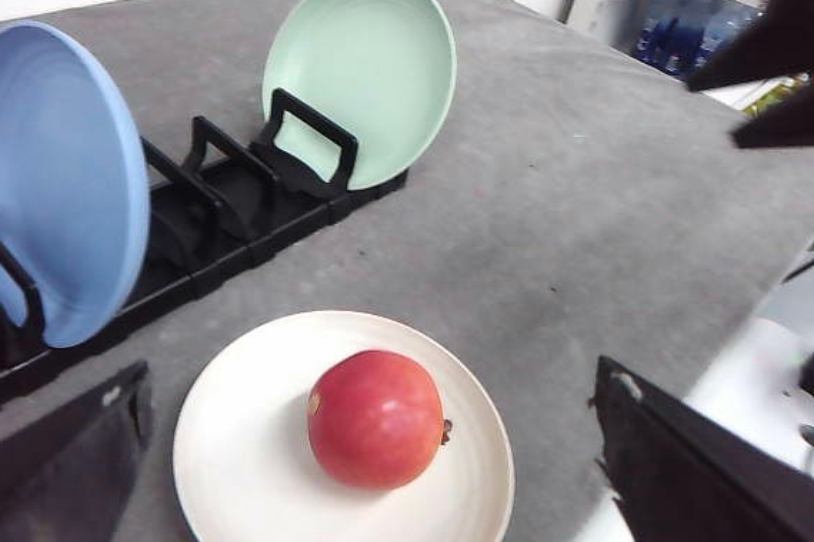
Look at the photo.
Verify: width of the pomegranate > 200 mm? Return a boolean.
False

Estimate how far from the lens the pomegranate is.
~352 mm

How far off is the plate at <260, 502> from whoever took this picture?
~378 mm

